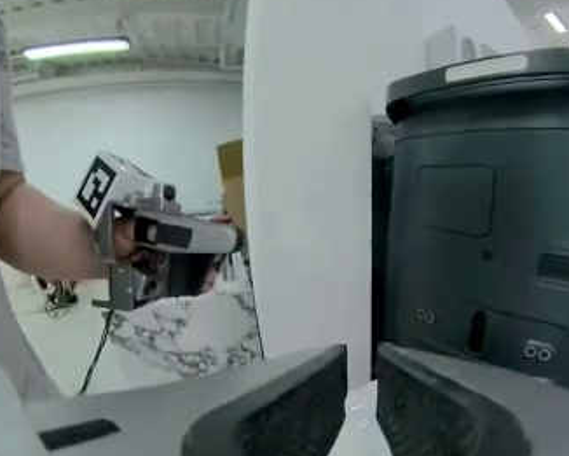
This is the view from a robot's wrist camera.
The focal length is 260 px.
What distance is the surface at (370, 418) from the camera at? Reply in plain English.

From the viewpoint of this photo, the surface at (370, 418) is 13.6 inches away.

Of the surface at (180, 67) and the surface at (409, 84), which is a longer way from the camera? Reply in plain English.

Comparing the surface at (409, 84) and the surface at (180, 67), the more distant object is the surface at (180, 67).

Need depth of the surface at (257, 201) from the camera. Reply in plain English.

Along the camera's viewing axis, the surface at (257, 201) is 19.1 inches out.

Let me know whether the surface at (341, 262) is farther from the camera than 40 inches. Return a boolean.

False

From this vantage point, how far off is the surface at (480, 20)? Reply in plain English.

Relative to the camera, the surface at (480, 20) sits at a depth of 55.0 inches.

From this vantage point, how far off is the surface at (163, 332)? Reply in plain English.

The distance from the camera to the surface at (163, 332) is 31.2 inches.

